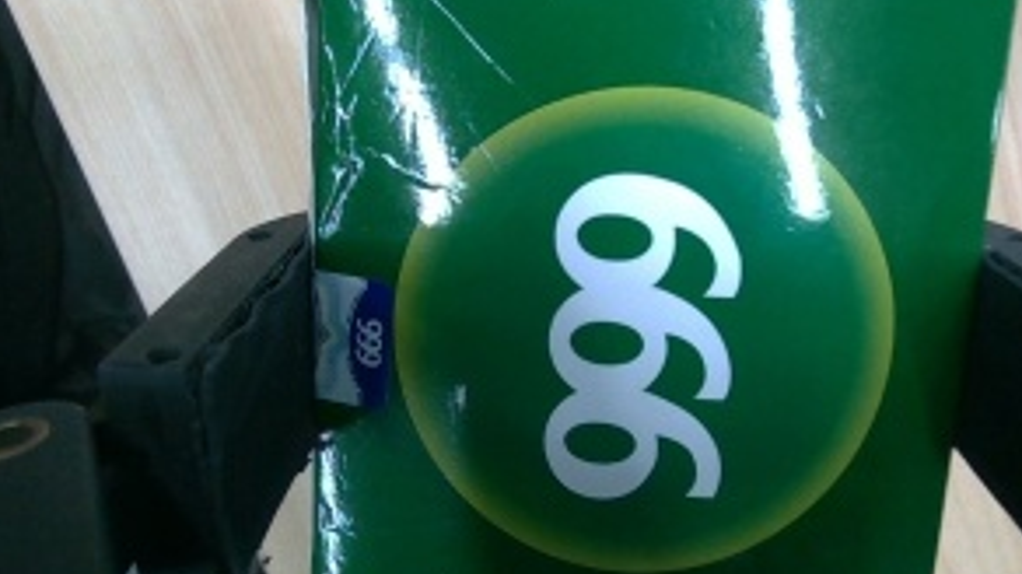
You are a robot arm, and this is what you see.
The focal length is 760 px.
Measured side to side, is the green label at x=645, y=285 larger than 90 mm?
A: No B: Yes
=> A
